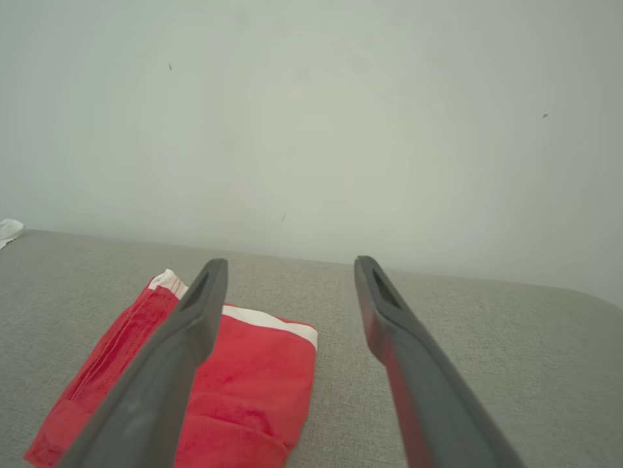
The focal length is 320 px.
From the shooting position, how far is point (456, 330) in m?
0.330

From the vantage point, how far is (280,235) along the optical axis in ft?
1.972

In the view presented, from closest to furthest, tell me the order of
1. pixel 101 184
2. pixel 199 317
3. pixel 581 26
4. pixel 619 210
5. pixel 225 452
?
pixel 199 317 < pixel 225 452 < pixel 581 26 < pixel 619 210 < pixel 101 184

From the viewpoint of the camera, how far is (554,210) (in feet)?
1.667

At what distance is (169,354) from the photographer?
7.1 centimetres

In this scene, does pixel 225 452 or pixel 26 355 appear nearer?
pixel 225 452

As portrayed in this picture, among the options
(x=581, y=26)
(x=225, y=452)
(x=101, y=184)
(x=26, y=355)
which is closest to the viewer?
(x=225, y=452)

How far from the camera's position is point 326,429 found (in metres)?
0.230

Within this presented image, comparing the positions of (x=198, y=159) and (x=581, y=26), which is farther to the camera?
(x=198, y=159)

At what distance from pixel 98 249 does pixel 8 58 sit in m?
0.411

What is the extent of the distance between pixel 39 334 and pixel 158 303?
5.56 inches

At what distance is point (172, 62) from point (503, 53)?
1.582 feet

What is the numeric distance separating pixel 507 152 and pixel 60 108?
0.758 metres

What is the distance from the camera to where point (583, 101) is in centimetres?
43.7

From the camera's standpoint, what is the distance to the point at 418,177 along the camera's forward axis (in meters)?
0.516

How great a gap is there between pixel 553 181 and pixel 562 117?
3.66 inches

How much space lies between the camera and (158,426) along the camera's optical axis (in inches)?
2.34

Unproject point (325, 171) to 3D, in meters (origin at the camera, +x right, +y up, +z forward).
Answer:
(0.023, 0.104, 0.532)

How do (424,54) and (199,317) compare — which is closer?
(199,317)

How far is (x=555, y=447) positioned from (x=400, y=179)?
1.254 ft

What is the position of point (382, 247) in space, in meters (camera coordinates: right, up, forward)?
(0.128, -0.024, 0.581)

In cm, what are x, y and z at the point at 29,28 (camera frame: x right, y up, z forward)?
(-47.4, 34.5, 49.5)

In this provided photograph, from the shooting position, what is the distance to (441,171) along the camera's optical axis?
1.661 feet
